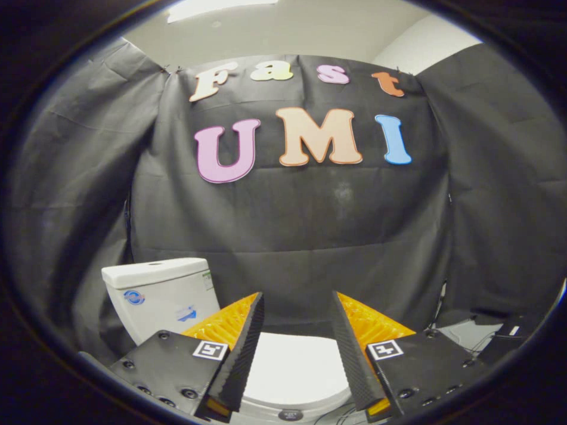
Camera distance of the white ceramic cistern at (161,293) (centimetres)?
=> about 37.8 cm
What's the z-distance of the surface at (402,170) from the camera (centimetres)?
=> about 73.9 cm
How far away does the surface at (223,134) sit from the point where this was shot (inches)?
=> about 30.2 in
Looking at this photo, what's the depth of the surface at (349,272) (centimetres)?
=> about 72.9 cm
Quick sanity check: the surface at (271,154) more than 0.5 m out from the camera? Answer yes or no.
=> yes
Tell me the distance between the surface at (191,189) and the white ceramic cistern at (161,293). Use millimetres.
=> about 520 mm
